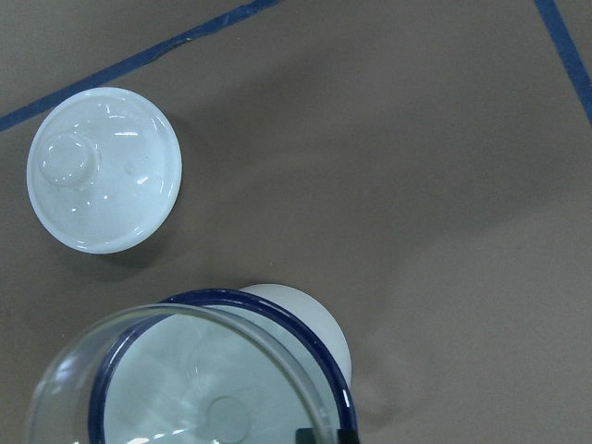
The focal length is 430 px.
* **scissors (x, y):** No scissors visible.
